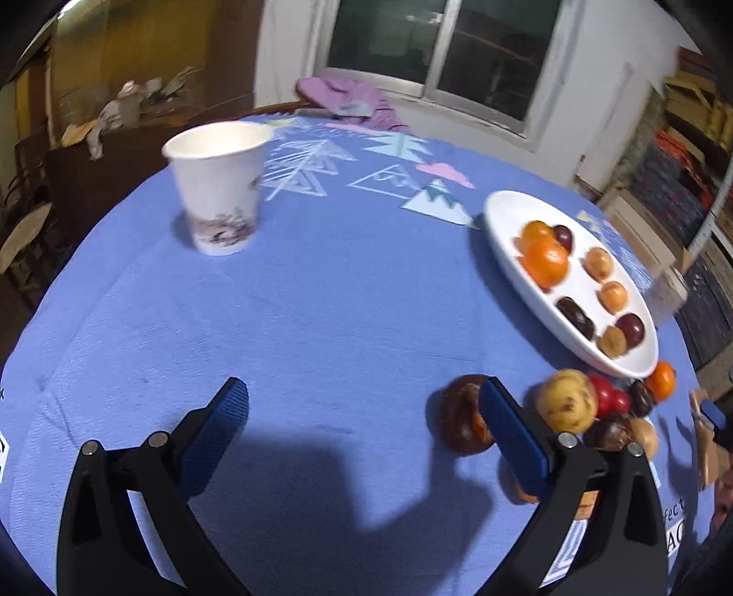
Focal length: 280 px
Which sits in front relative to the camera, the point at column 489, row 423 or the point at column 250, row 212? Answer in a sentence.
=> Pretty sure it's the point at column 489, row 423.
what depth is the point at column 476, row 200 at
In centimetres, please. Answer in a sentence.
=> I'd estimate 31.9 centimetres.
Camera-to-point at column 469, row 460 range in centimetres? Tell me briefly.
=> About 12.3 centimetres from the camera.
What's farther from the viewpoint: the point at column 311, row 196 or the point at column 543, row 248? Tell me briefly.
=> Probably the point at column 311, row 196.
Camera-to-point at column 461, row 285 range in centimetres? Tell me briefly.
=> Somewhere near 20.8 centimetres.
